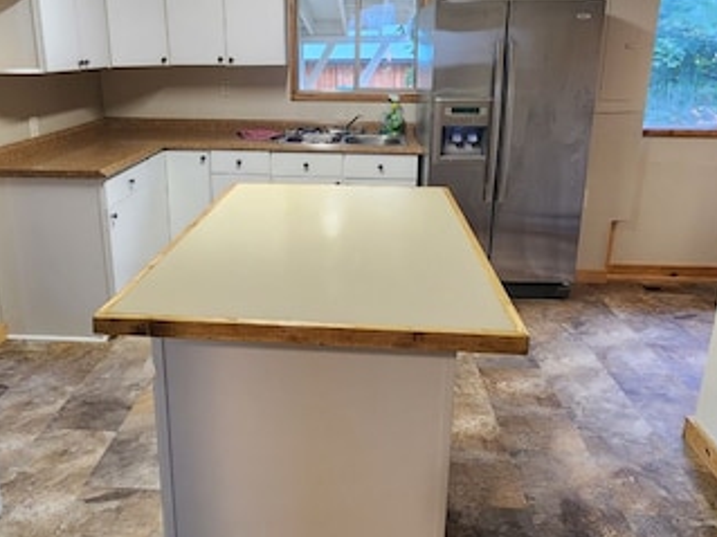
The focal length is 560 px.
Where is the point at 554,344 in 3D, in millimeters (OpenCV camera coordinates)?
(1036, 378, 3175)

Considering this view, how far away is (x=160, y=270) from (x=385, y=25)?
10.6ft

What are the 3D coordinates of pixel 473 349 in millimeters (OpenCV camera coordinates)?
(209, 141, 1095)

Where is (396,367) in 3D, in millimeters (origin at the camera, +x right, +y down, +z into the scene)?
(76, 202, 1256)

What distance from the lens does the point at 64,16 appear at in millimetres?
2793

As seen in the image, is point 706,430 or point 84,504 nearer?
point 84,504

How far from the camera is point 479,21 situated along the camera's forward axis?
3.15 metres

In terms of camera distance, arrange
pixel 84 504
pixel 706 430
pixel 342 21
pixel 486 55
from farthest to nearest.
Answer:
1. pixel 342 21
2. pixel 486 55
3. pixel 706 430
4. pixel 84 504

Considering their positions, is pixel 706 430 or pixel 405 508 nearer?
pixel 405 508

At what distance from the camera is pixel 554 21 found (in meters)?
3.14

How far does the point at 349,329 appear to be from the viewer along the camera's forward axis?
1124 mm

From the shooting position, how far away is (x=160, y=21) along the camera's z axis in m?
3.53

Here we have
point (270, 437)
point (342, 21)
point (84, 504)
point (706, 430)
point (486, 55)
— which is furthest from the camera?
point (342, 21)

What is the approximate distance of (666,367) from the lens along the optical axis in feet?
9.83

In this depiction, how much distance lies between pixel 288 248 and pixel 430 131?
7.06 ft

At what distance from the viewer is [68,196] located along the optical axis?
277 cm

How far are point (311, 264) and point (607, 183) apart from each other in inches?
117

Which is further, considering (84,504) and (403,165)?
(403,165)

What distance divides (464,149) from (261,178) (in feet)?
4.34

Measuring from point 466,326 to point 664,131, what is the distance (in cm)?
338

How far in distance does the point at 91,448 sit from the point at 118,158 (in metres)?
1.58

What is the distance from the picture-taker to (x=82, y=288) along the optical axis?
115 inches

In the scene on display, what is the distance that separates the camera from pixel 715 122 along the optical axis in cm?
390
